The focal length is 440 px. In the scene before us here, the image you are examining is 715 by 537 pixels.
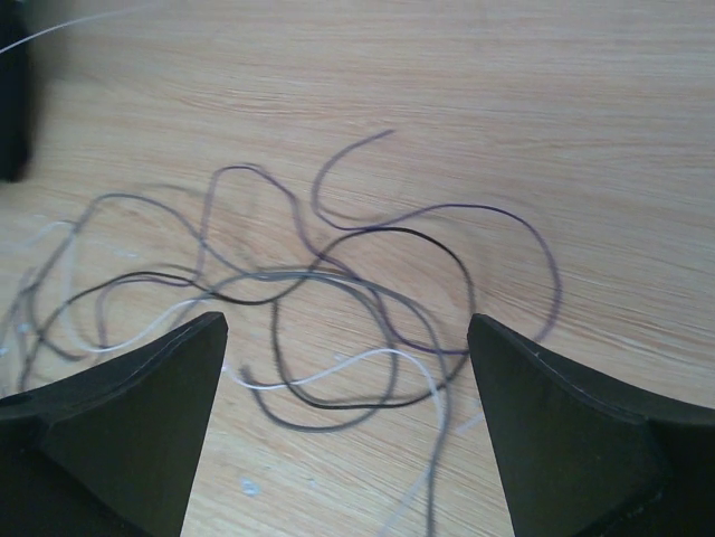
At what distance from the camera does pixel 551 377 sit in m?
0.091

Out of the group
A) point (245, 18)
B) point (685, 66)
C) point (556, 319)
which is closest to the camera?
point (556, 319)

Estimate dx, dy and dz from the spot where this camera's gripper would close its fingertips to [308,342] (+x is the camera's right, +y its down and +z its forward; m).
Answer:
(-0.035, 0.034, 0.167)

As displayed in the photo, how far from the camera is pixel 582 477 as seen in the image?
78 mm

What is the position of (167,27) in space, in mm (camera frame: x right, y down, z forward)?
(-210, -257, 455)

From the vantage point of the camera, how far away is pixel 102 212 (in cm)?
40.7

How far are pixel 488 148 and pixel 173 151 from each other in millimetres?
283

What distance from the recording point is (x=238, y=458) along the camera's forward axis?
306mm

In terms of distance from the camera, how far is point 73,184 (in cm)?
42.7

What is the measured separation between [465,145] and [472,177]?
0.027 metres

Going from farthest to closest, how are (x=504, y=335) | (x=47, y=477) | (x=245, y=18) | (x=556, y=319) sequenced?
1. (x=245, y=18)
2. (x=556, y=319)
3. (x=504, y=335)
4. (x=47, y=477)

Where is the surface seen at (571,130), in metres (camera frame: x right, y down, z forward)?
(0.146, -0.100, 0.308)

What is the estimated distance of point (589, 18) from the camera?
0.329 metres

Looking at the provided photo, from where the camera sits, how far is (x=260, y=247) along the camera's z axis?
35.0 cm

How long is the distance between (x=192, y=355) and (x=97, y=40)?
523 mm

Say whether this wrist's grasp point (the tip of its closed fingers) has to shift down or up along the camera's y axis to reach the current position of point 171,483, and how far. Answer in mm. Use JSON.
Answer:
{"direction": "down", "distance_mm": 33}

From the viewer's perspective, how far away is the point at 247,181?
372 millimetres

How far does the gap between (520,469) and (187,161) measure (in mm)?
382

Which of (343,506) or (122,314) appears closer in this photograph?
(343,506)

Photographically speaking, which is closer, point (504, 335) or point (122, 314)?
point (504, 335)

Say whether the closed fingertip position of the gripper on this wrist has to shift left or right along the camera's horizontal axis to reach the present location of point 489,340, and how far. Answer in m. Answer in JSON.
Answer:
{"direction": "right", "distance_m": 0.043}

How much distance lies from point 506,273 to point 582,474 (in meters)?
0.225

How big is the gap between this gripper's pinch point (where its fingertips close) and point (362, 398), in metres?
0.161

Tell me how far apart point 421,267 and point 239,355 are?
0.151 m

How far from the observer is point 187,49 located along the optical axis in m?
0.437

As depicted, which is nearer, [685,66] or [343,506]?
[343,506]

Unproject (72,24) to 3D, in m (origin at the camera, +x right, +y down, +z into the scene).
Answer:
(-0.343, -0.287, 0.500)
